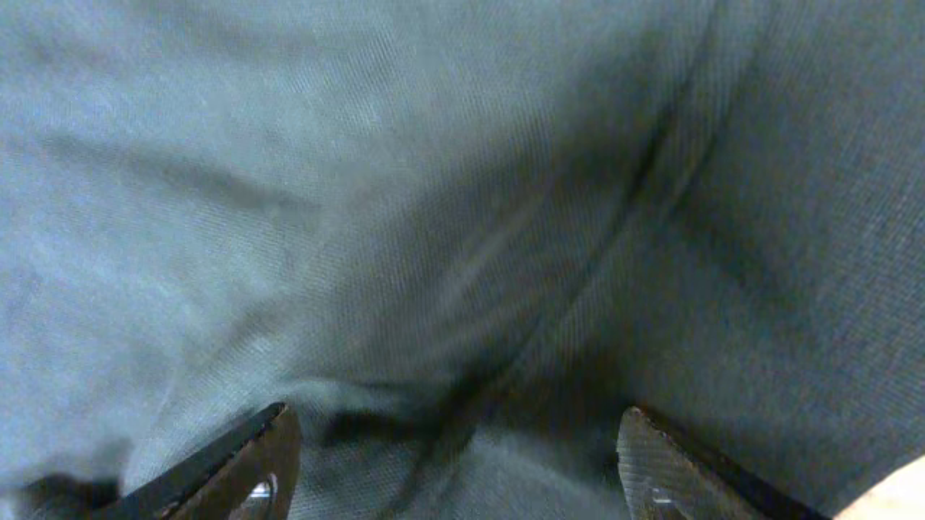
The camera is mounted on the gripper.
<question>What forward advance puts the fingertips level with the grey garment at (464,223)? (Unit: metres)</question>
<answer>0.029 metres</answer>
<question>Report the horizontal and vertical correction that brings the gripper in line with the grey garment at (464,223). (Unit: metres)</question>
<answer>Right: 0.001 metres, up: 0.034 metres</answer>
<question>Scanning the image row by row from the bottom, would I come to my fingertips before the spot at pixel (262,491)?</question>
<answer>No</answer>
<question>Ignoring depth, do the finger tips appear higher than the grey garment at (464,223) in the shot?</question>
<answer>No</answer>
